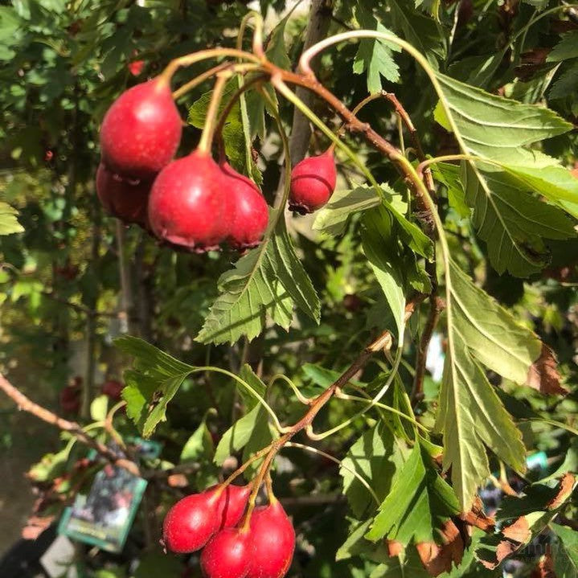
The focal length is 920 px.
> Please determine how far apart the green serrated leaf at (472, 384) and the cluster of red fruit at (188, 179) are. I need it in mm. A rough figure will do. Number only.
82
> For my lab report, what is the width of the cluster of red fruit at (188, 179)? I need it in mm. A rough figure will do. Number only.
40
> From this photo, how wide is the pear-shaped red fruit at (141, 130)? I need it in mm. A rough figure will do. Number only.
14
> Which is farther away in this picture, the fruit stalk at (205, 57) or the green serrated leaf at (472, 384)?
green serrated leaf
